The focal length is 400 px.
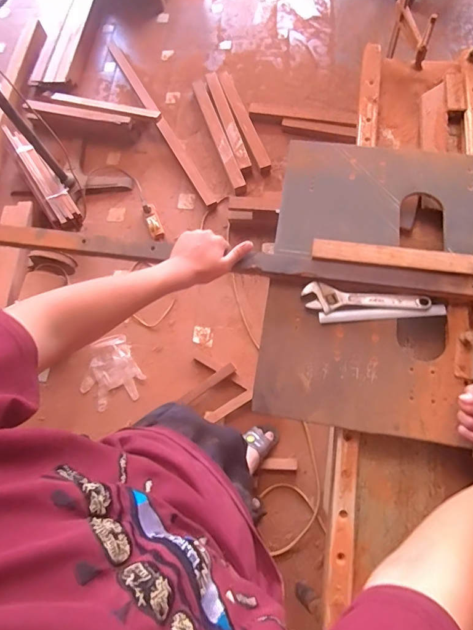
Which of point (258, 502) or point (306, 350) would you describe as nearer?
point (306, 350)

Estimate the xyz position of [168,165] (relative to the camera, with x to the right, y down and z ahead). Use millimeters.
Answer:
(-306, -678, 1730)

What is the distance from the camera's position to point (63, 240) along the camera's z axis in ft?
2.25

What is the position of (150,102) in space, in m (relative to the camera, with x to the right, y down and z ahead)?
(-0.430, -1.063, 1.893)

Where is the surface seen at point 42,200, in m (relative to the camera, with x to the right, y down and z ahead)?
(-0.811, -0.483, 1.640)

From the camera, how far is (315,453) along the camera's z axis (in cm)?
135.9

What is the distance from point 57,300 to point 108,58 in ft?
7.21

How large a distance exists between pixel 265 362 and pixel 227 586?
1.037 ft

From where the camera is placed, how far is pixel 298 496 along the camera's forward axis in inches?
53.04

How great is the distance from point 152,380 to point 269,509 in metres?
0.59

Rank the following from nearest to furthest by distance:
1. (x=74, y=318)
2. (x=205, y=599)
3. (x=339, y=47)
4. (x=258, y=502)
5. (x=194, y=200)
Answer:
(x=205, y=599)
(x=74, y=318)
(x=258, y=502)
(x=194, y=200)
(x=339, y=47)

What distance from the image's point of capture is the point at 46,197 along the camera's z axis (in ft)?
5.31

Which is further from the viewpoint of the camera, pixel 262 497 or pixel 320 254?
pixel 262 497

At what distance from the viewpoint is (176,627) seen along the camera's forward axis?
25.8 centimetres

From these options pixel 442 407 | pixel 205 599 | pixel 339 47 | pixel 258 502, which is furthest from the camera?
pixel 339 47

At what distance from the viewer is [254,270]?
25.24 inches

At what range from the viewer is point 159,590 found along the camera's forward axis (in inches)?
10.33

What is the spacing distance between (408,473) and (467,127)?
0.65m

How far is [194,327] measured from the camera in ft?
5.01

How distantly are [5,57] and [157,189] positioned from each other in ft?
4.42

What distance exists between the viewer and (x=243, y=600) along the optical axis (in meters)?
0.36

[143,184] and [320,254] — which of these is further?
[143,184]

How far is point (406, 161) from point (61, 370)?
1387 millimetres
